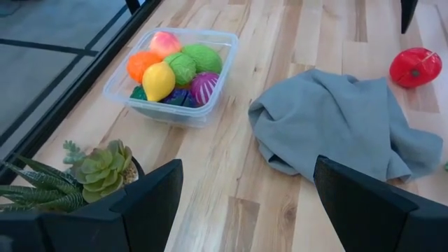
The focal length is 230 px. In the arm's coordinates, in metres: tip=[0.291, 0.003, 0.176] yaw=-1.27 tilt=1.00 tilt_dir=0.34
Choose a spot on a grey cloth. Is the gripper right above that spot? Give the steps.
Grey cloth: pixel (325, 114)
Spot straight below the gripper: (246, 243)
Gap right in the picture ~ 0.109 m
Gap up in the picture ~ 0.138 m
Picture right, in the arm's axes = (cos(yaw), sin(yaw)) = (cos(-1.27), sin(-1.27)) = (0.296, -0.955)
Picture up, in the arm's axes = (-sin(yaw), cos(yaw)) = (0.955, 0.296)
Move = gap right * picture right + gap up * picture up = 0.109 * (0.296, -0.955) + 0.138 * (0.955, 0.296) = (0.164, -0.063) m
Goal = tip + move = (0.291, 0.003) + (0.164, -0.063) = (0.455, -0.060) m
Length of the move = sqrt(0.164**2 + (-0.063)**2) = 0.176 m
Lined up (within 0.02 m)? 0.176 >= 0.02, so no
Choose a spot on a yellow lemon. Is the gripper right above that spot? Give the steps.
Yellow lemon: pixel (159, 78)
Spot straight below the gripper: (246, 243)
Gap right in the picture ~ -0.107 m
Gap up in the picture ~ 0.186 m
Picture right, in the arm's axes = (cos(yaw), sin(yaw)) = (cos(-1.27), sin(-1.27)) = (0.296, -0.955)
Picture up, in the arm's axes = (-sin(yaw), cos(yaw)) = (0.955, 0.296)
Move = gap right * picture right + gap up * picture up = -0.107 * (0.296, -0.955) + 0.186 * (0.955, 0.296) = (0.146, 0.157) m
Goal = tip + move = (0.291, 0.003) + (0.146, 0.157) = (0.437, 0.160) m
Length of the move = sqrt(0.146**2 + 0.157**2) = 0.214 m
Lined up (within 0.02 m)? 0.214 >= 0.02, so no
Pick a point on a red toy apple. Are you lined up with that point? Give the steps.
Red toy apple: pixel (416, 66)
Spot straight below the gripper: (246, 243)
Gap right in the picture ~ 0.254 m
Gap up in the picture ~ 0.214 m
Picture right, in the arm's axes = (cos(yaw), sin(yaw)) = (cos(-1.27), sin(-1.27)) = (0.296, -0.955)
Picture up, in the arm's axes = (-sin(yaw), cos(yaw)) = (0.955, 0.296)
Move = gap right * picture right + gap up * picture up = 0.254 * (0.296, -0.955) + 0.214 * (0.955, 0.296) = (0.280, -0.179) m
Goal = tip + move = (0.291, 0.003) + (0.280, -0.179) = (0.571, -0.176) m
Length of the move = sqrt(0.280**2 + (-0.179)**2) = 0.332 m
Lined up (within 0.02 m)? 0.332 >= 0.02, so no
